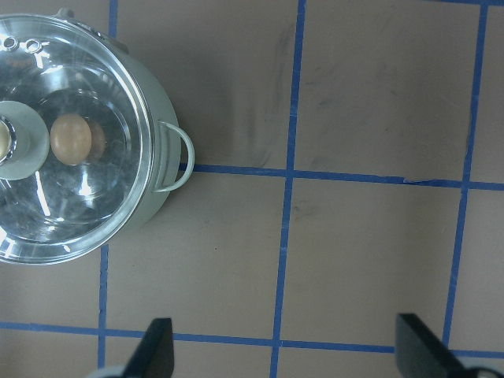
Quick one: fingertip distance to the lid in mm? 340 millimetres
